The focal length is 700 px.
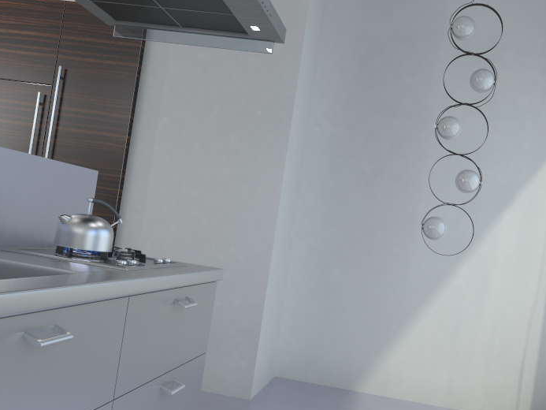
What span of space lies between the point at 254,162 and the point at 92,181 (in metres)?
1.38

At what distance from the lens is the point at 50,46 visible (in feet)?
16.3

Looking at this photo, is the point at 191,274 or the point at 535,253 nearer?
the point at 191,274

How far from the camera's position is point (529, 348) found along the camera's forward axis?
509cm

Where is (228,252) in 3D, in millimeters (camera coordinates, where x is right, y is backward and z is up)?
(-299, -4683, -319)

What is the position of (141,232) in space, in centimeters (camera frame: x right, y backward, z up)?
(-90, -481, -19)

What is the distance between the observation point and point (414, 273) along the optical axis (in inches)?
208

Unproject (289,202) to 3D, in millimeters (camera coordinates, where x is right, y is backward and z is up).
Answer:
(119, -4995, 19)

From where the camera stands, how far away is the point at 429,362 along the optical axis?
5.22 m

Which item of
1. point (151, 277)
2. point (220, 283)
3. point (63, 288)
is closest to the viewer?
point (63, 288)

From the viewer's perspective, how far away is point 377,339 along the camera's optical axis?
5.30 metres

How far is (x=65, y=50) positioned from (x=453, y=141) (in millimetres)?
2898

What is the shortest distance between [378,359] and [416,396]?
15.4 inches

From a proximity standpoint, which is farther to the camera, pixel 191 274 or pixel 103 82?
pixel 103 82

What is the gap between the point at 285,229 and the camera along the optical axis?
197 inches

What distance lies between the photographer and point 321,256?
17.8 feet

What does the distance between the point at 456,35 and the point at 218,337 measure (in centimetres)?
257

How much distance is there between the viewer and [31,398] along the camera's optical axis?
1.82 metres

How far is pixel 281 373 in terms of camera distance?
5.43 metres

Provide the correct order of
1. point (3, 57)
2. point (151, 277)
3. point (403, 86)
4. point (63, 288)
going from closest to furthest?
point (63, 288) → point (151, 277) → point (3, 57) → point (403, 86)

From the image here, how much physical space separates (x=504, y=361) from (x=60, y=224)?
3654 millimetres

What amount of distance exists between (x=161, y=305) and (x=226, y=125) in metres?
2.24
